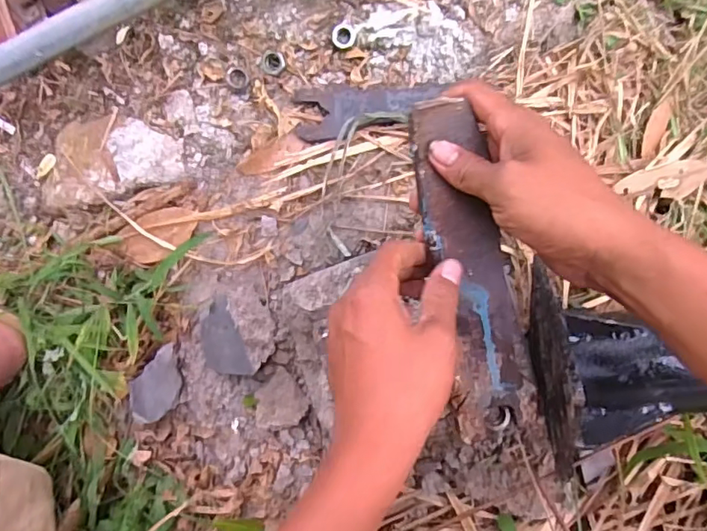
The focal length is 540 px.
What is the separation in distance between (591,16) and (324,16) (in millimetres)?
270

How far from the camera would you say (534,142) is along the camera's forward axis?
0.999 ft

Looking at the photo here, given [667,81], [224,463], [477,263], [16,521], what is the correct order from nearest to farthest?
[477,263]
[16,521]
[667,81]
[224,463]

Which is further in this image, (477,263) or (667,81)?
(667,81)

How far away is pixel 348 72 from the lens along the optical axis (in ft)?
1.895

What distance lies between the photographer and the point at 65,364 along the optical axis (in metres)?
0.606

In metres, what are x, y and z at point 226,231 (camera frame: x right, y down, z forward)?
(-0.137, -0.037, 0.584)

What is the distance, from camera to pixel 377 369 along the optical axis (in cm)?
29.0

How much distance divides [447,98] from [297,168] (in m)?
0.266

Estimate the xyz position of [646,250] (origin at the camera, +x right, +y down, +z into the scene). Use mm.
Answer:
(149, -7, 274)

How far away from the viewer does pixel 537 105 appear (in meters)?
0.556

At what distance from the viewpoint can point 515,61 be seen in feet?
1.827

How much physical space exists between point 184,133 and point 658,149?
1.618ft

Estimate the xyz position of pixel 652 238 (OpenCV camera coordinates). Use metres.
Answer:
(0.151, -0.013, 0.273)

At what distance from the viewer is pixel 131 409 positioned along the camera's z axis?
622 mm

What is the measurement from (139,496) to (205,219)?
31.0cm

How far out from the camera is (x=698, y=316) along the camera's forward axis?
26.8 centimetres

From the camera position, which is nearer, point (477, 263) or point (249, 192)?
point (477, 263)

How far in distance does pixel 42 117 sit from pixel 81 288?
0.194 meters

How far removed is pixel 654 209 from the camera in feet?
1.823

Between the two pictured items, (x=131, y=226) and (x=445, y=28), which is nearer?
(x=445, y=28)

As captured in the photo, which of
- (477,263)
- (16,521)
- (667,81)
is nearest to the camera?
(477,263)

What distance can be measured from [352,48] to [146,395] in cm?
44.1
